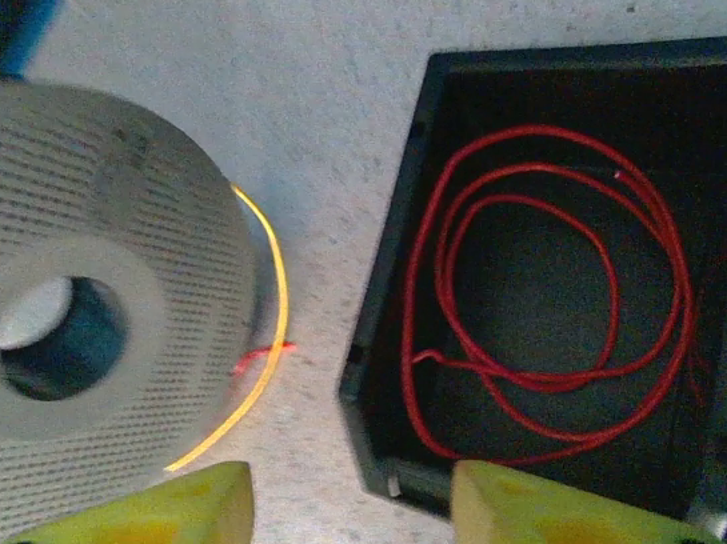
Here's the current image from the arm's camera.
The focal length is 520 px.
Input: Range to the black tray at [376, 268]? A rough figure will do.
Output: 20 cm or so.
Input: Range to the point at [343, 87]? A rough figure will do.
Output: 33 cm or so.
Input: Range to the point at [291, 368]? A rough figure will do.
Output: 29 cm or so.
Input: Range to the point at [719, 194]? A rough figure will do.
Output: 22 cm or so.
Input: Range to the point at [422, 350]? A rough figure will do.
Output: 22 cm or so.
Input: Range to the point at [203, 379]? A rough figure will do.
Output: 25 cm or so.
